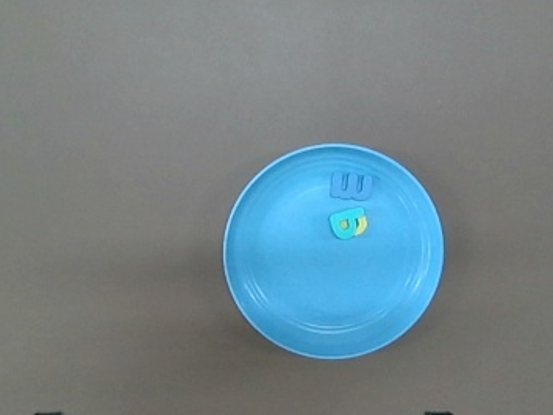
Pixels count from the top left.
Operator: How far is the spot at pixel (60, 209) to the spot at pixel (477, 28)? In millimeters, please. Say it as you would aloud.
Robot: four hundred sixteen millimetres
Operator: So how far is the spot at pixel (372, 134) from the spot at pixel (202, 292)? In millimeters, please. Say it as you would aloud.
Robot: two hundred seventeen millimetres
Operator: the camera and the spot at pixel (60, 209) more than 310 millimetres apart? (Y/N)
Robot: Y
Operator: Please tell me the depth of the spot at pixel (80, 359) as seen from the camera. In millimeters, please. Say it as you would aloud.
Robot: five hundred eighty-seven millimetres
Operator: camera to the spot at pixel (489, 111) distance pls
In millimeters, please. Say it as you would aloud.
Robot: five hundred forty-seven millimetres
